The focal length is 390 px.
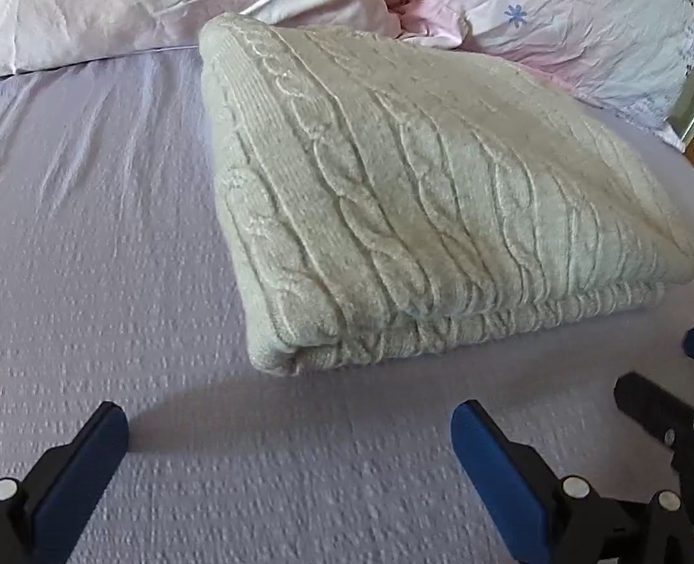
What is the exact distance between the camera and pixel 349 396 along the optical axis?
0.386ft

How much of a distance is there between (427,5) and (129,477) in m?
0.40

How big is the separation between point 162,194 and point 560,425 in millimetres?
185

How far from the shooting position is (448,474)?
10.8 cm

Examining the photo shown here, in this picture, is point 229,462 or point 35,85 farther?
point 35,85

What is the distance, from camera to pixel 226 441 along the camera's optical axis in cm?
10.2

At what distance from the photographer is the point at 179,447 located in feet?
0.32

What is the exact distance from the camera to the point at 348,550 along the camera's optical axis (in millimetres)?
90

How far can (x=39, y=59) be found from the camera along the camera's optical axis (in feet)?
0.67

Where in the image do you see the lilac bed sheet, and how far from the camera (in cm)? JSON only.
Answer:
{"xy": [37, 277], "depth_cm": 11.6}

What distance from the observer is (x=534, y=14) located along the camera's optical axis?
0.936ft

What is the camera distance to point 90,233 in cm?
13.3

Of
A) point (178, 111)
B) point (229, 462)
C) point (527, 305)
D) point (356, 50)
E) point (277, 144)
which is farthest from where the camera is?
point (178, 111)

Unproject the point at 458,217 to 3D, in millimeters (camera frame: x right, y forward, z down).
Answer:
(39, 130, -22)

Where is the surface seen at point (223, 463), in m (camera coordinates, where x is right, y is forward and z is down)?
(-0.034, 0.098, 0.051)

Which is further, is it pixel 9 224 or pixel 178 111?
pixel 178 111

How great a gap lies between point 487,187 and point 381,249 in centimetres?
4.8

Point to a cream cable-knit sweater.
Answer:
(427, 187)

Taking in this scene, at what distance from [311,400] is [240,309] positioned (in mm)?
39
